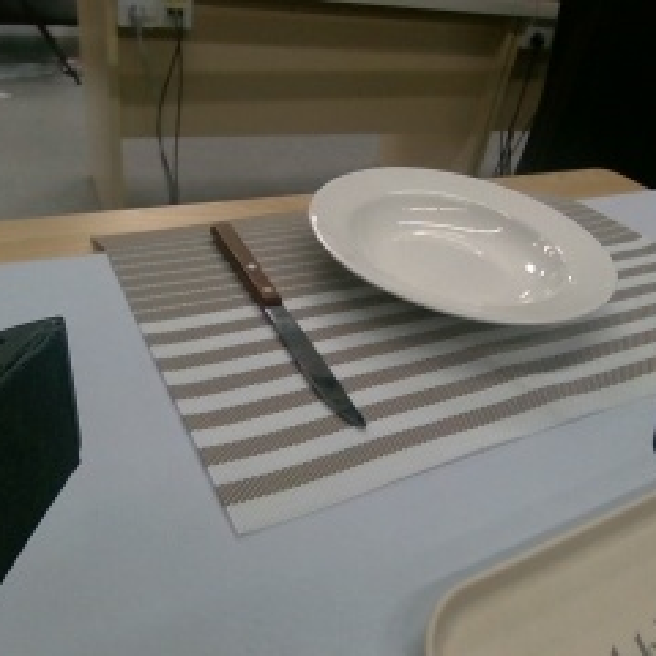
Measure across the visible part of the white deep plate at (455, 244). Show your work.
True size ≈ 20.9 cm
Edges: (309, 208), (614, 284)
Apparent size = √((614 − 309)² + (284 − 208)²) = 314 px
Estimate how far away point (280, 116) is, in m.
1.671
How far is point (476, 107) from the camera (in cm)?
190.3
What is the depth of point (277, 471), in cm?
27.0
